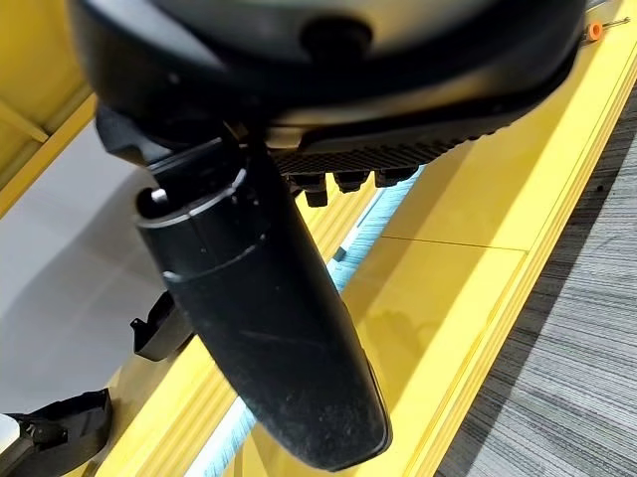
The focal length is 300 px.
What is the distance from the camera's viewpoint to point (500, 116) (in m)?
0.06

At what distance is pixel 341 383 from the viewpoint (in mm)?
75

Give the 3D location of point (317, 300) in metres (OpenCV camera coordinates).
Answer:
(0.000, 0.012, 0.068)

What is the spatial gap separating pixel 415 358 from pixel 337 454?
1.799 feet

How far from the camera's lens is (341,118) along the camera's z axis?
0.06 meters

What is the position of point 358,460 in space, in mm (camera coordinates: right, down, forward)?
(12, 63, 88)

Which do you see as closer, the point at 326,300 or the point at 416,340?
the point at 326,300

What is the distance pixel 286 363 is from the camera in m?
0.07

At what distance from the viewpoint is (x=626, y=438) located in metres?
0.45

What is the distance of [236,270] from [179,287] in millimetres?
12

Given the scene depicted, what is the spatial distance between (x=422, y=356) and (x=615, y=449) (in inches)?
12.19

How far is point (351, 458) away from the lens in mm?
86

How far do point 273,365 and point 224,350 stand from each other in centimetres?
1.2

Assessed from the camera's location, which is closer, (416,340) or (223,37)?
(223,37)

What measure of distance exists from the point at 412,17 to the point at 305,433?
92mm

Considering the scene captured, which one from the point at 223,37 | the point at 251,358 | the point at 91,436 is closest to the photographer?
the point at 223,37

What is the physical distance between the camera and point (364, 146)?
6.7 cm

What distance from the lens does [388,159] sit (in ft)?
0.24

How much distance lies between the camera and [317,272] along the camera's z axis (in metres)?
0.07

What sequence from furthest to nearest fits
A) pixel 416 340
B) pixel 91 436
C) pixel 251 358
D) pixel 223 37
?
1. pixel 416 340
2. pixel 91 436
3. pixel 251 358
4. pixel 223 37

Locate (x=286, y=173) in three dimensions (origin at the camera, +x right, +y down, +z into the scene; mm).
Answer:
(-9, -19, 80)

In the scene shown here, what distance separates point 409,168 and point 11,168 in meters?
0.76

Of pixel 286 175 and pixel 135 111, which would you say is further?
pixel 286 175
